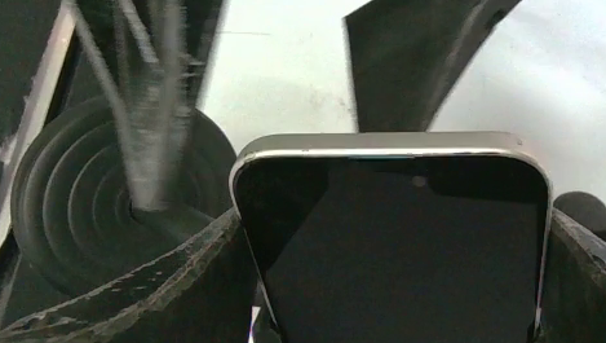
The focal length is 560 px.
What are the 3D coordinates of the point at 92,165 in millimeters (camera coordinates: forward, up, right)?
(298, 4, -102)

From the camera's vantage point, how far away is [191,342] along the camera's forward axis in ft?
0.336

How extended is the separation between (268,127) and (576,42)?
451 mm

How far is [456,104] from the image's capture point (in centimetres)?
54.5

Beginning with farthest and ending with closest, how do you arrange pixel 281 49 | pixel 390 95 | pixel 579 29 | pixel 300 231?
pixel 579 29
pixel 281 49
pixel 390 95
pixel 300 231

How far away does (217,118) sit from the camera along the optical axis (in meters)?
0.437

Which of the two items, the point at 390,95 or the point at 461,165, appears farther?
the point at 390,95

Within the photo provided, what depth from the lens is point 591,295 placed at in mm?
94

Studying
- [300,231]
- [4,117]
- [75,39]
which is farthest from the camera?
[75,39]

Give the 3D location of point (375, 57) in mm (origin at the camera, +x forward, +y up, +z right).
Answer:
(217, 45, 29)

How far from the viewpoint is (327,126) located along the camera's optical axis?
0.474 m

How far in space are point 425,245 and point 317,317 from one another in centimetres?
3.8

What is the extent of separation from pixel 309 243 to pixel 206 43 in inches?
2.15

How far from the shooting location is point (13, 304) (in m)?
0.356

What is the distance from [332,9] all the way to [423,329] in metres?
0.413

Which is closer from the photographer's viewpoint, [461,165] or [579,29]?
[461,165]

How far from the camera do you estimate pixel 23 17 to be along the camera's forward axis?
392 millimetres

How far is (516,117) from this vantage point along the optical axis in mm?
578

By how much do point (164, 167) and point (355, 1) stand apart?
1.346 feet

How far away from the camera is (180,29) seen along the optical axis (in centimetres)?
13.6

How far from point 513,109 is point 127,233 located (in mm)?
435

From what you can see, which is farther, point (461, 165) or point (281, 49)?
point (281, 49)

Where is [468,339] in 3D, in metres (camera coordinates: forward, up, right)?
(0.137, -0.043, 0.042)
